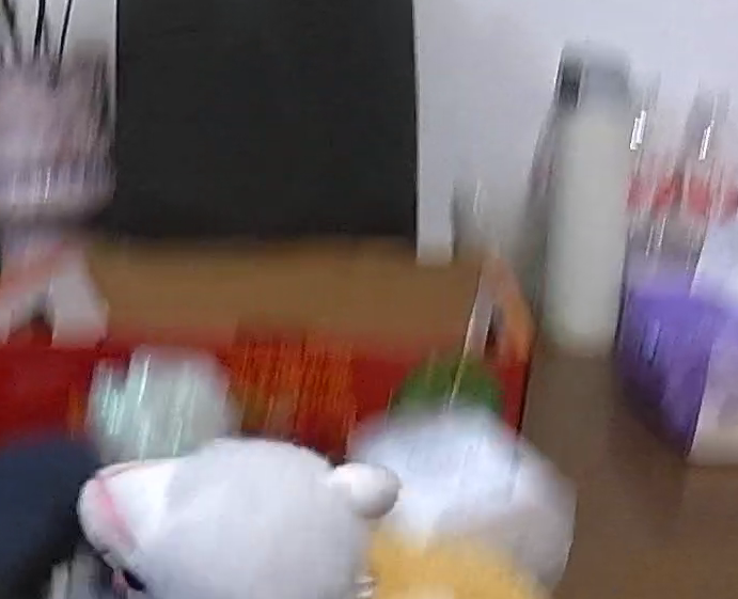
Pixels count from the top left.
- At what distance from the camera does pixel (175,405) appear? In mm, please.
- Pixel (175,405) sits about 302 mm away.
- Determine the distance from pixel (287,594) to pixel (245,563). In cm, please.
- Around 0.9 cm, point to point.
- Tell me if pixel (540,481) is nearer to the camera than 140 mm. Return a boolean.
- false
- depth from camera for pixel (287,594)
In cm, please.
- It's 12.2 cm away.
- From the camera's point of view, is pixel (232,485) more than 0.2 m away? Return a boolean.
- false
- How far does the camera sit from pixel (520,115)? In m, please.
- It's roughly 0.714 m from the lens.
